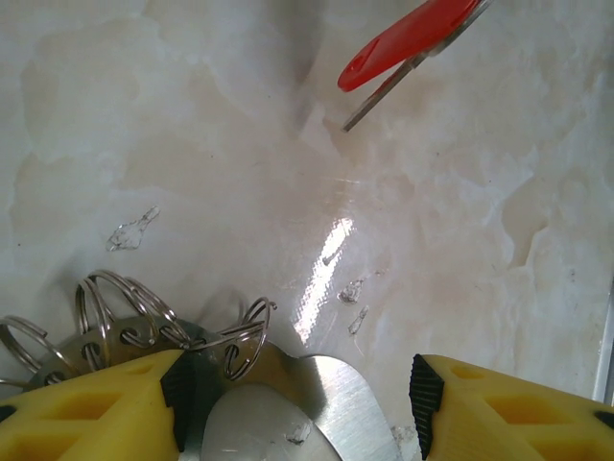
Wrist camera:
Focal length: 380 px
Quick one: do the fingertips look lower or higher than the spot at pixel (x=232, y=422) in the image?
higher
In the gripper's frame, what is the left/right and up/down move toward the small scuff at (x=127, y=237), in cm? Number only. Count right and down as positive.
(-4.8, -2.6)
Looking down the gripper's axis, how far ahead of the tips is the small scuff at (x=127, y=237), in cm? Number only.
2.1
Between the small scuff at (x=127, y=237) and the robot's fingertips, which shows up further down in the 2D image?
the robot's fingertips
